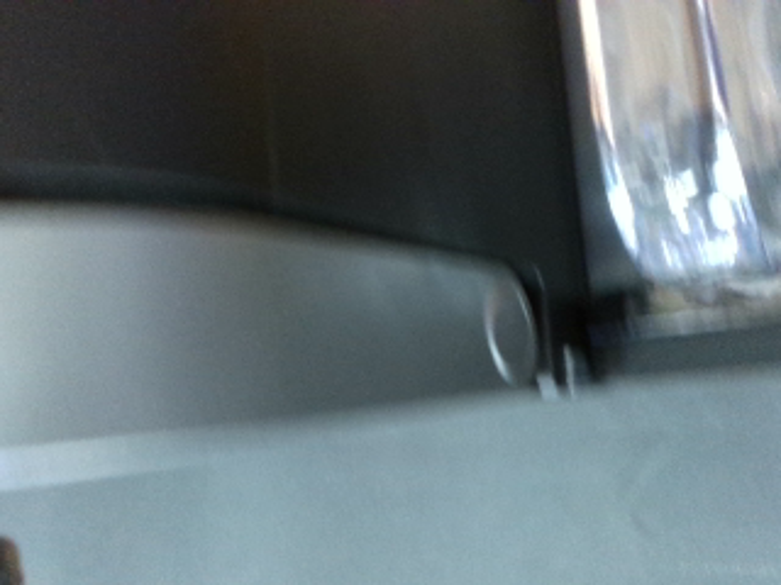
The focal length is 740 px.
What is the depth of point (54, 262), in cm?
9.3
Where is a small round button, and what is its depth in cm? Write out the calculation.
Position in the image: (508, 332)
Edges: (497, 278), (524, 387)
Apparent span = √((524 − 497)² + (387 − 278)²) = 112 px
Real span ≈ 2.8 cm
Depth = focal length × real span / apparent span = 740 × 2.8 / 112 = 18.5 cm
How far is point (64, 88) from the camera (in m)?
0.10
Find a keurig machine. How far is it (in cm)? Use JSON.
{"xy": [269, 318], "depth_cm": 11.0}
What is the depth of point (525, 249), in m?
0.19
